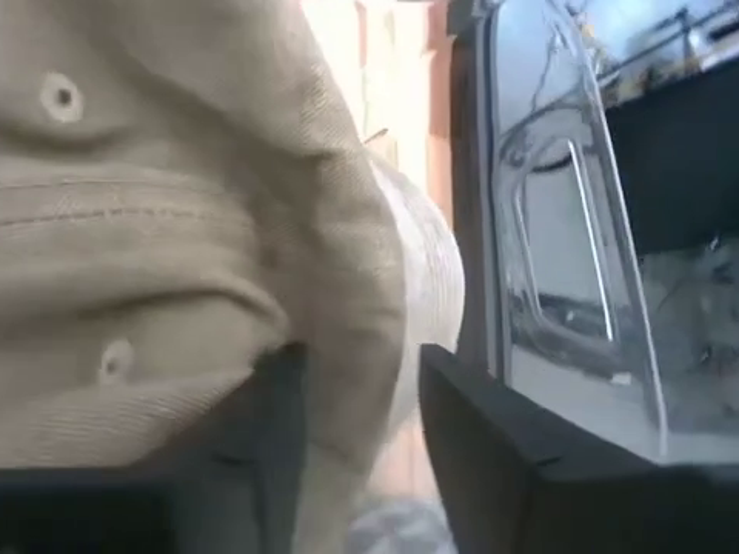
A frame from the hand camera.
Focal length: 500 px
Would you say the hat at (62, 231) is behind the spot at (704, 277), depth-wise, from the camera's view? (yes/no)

no

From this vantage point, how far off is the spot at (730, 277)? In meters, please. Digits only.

2.16

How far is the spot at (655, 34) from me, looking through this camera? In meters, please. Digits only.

2.29

